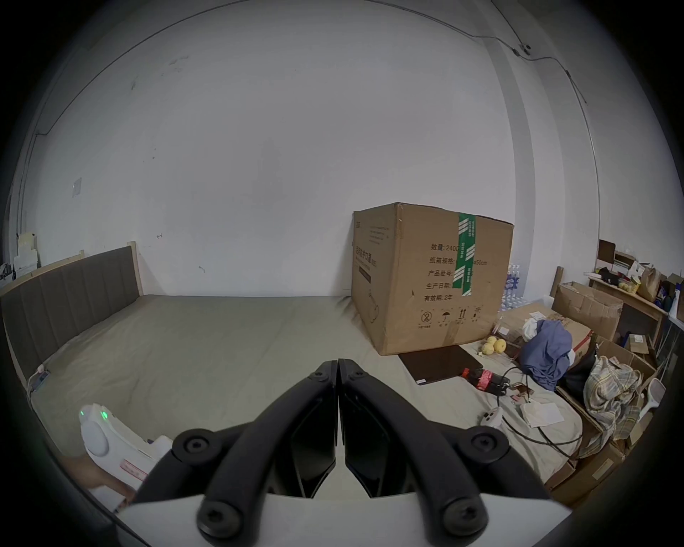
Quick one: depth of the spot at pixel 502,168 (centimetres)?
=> Roughly 117.7 cm from the viewpoint.
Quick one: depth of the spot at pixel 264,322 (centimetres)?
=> Roughly 83.8 cm from the viewpoint.
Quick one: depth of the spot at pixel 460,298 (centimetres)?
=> Roughly 63.9 cm from the viewpoint.
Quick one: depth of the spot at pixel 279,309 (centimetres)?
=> Roughly 98.0 cm from the viewpoint.
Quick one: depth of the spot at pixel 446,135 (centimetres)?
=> Roughly 105.6 cm from the viewpoint.
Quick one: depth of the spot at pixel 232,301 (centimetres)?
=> Roughly 102.9 cm from the viewpoint.
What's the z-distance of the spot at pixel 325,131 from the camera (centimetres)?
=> Somewhere near 97.5 cm.
